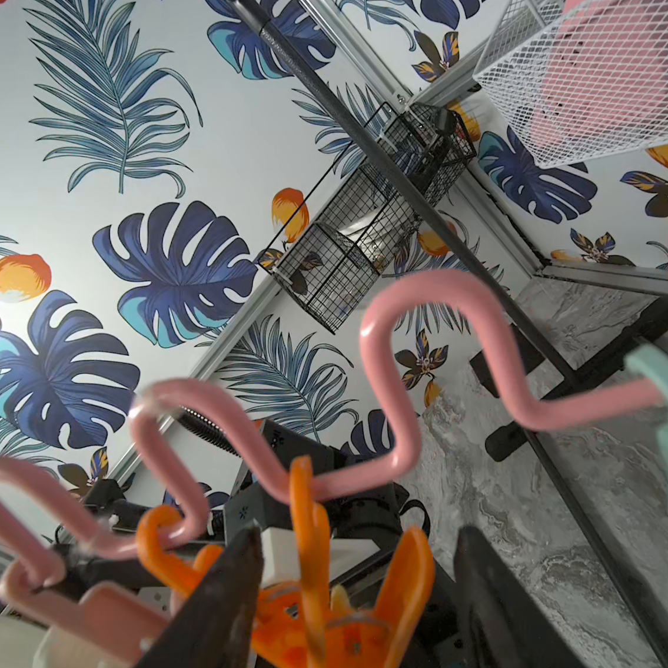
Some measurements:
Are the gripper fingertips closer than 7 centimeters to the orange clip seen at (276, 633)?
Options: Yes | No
Yes
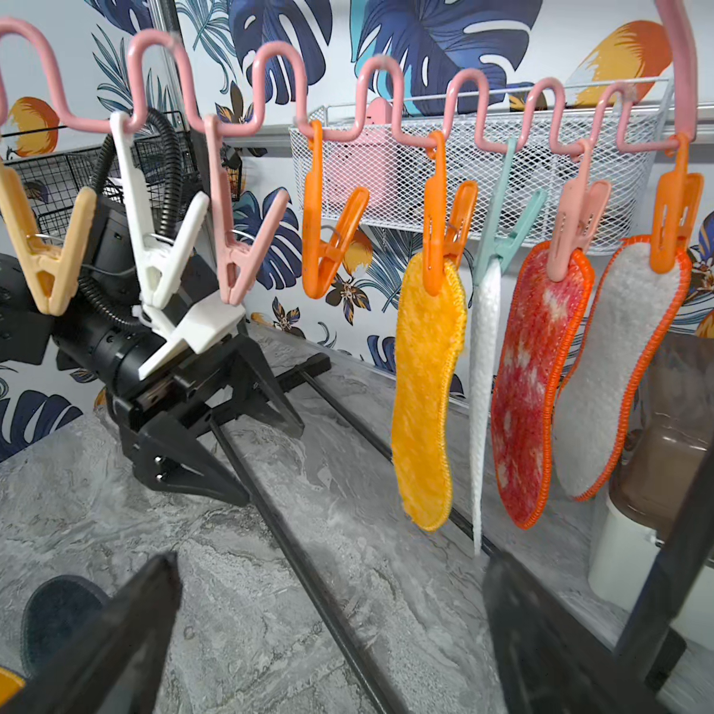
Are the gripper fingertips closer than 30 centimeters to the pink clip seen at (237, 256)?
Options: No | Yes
Yes
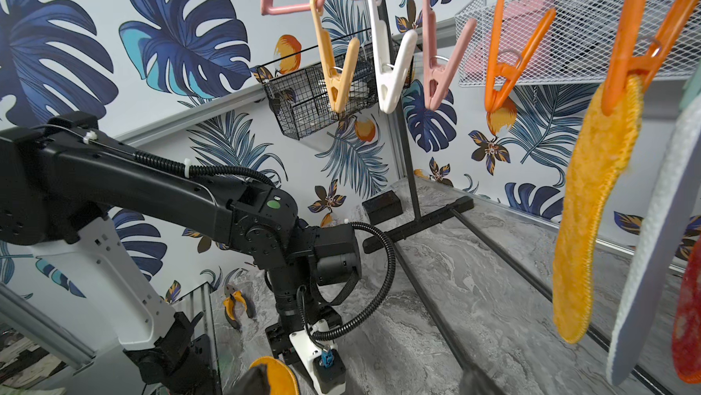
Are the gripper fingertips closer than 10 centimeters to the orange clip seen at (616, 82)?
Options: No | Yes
No
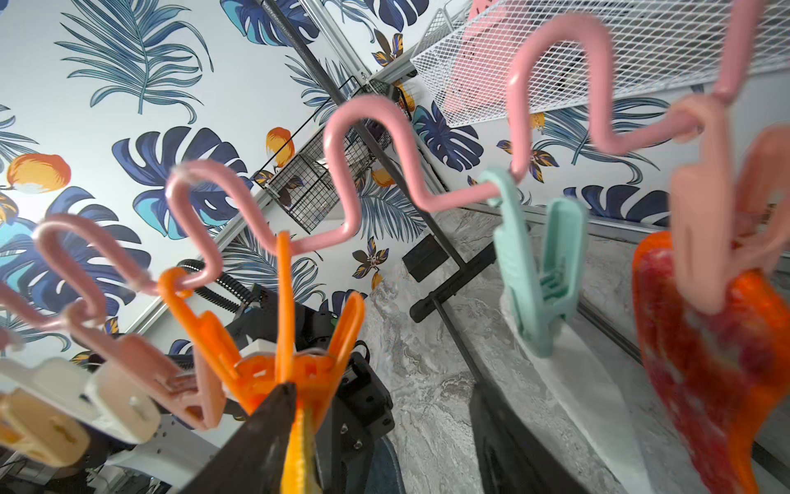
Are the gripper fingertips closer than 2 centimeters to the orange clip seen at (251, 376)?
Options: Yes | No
No
